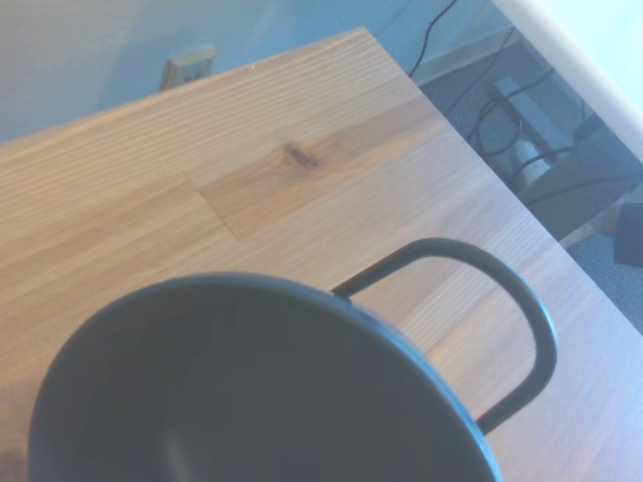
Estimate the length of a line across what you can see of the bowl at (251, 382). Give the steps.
Actual span ~ 12.3 cm
Opposite edges: (54, 359), (556, 359)
Apparent span = 556 - 54 = 502 px
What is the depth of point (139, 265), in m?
0.261
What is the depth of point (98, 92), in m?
0.847
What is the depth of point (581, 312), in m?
0.354
